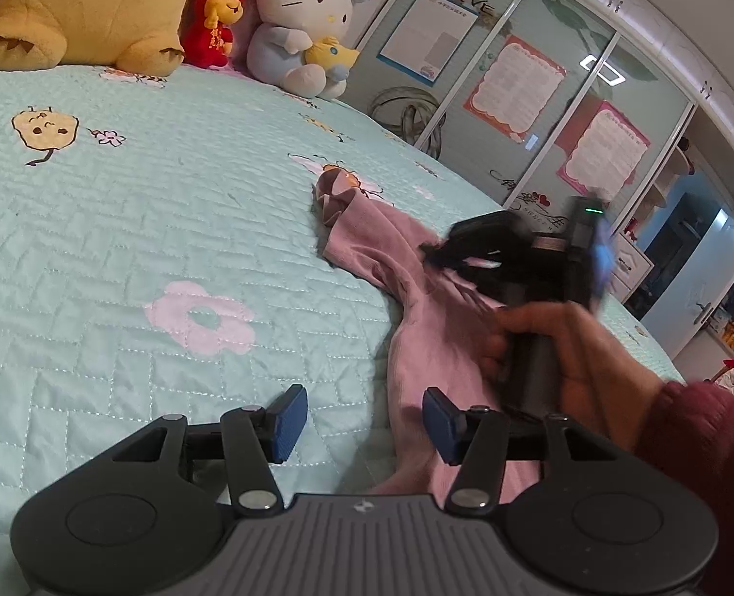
What's the camera's distance to the surface at column 591, row 477? Answer: 59 mm
Can you tell how far the surface at column 370, row 15 is from the camera? Answer: 1850 mm
Estimate how far from the lens the surface at column 336, row 354 is. Answer: 189 mm
